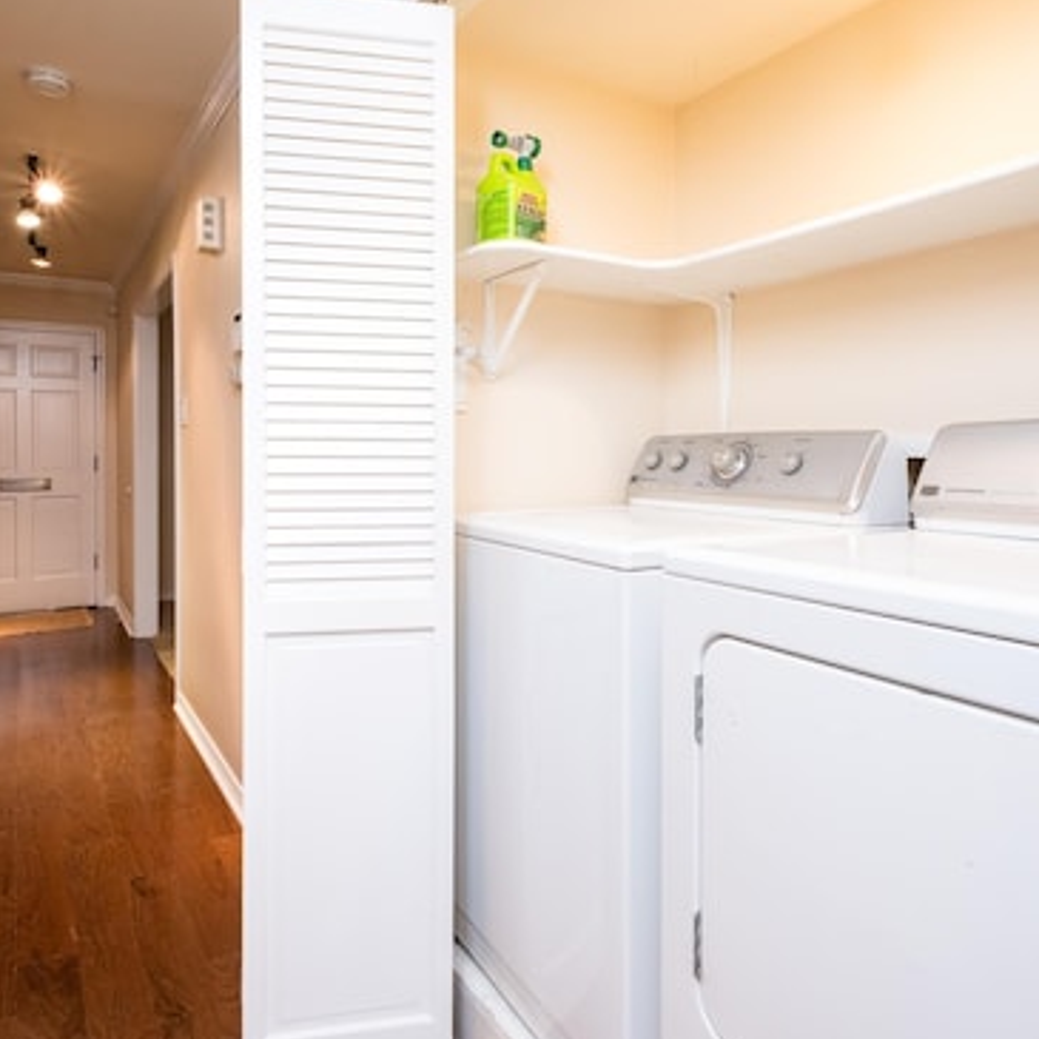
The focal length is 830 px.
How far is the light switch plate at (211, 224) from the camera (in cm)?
289.3
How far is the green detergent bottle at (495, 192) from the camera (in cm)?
170.0
